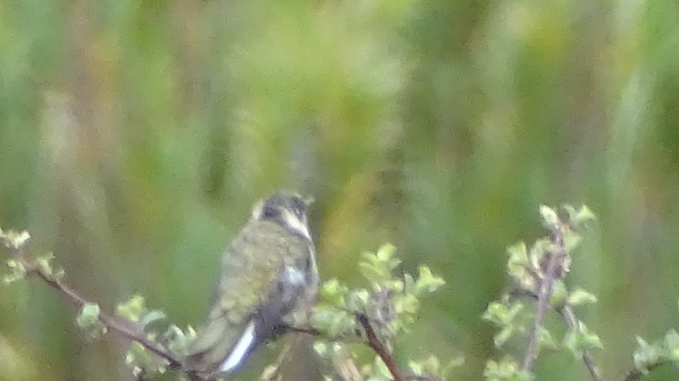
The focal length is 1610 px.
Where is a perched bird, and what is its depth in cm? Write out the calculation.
Position in the image: (259, 286)
Edge pixels: (212, 375), (305, 199)
Span in pixels = √((305 − 212)² + (375 − 199)²) = 199 px
Real span ≈ 12.2 cm
Depth = focal length × real span ÷ span in pixels = 1610 × 12.2 ÷ 199 = 98.7 cm
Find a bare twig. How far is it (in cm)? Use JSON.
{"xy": [152, 345], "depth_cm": 78.9}
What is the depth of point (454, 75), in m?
1.07
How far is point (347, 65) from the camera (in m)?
1.06
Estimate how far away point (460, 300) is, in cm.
101.9
